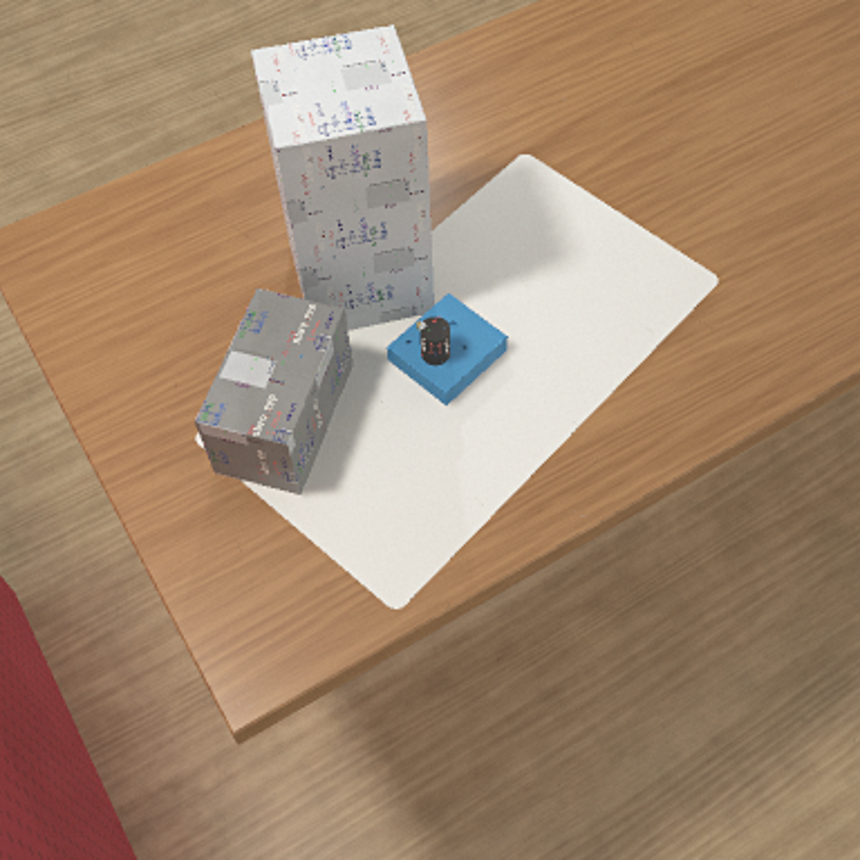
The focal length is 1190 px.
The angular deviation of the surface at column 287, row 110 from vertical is 90°.
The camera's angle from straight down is 30°.
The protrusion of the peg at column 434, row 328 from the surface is 3.8 centimeters.
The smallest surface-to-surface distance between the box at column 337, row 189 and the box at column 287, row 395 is 1.8 centimeters.
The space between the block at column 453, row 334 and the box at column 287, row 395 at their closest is 3.2 centimeters.
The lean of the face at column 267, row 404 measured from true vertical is 90°.
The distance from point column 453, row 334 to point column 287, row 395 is 18.3 centimeters.
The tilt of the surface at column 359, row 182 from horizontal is 90°.
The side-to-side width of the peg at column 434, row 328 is 2.7 centimeters.
